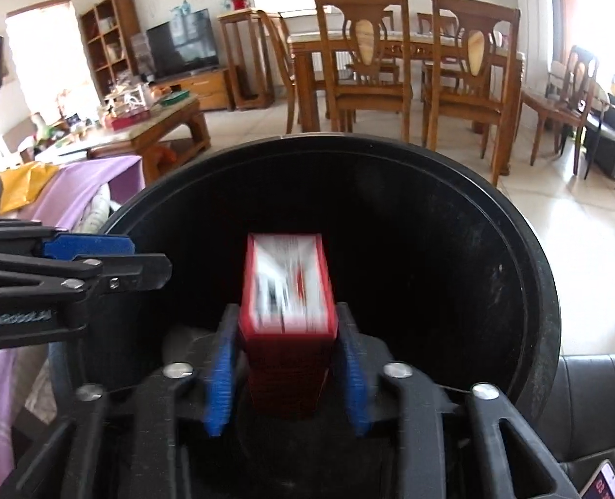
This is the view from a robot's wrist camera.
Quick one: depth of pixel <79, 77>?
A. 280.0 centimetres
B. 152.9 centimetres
A
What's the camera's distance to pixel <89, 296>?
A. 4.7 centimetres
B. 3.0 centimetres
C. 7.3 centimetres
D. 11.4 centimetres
C
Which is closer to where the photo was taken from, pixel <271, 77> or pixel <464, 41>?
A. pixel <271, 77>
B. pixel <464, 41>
B
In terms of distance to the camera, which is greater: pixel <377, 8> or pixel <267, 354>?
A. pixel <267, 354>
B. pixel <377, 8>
B
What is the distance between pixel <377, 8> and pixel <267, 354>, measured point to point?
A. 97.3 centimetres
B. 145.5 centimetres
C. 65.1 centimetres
B
